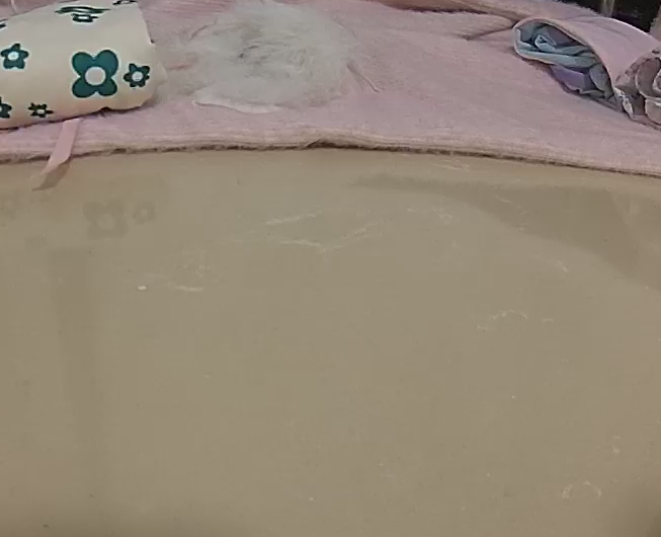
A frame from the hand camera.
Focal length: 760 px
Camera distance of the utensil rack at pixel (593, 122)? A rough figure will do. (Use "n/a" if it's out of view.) n/a
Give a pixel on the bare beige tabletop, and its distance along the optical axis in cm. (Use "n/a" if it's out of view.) (235, 382), 22 centimeters
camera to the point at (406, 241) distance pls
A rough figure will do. around 31 centimeters
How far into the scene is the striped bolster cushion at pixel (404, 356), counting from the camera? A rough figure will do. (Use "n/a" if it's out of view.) n/a
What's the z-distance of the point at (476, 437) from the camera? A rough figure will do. around 21 centimeters
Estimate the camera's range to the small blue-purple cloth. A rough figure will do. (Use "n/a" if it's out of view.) around 55 centimeters
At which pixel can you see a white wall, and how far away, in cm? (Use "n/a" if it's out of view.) n/a
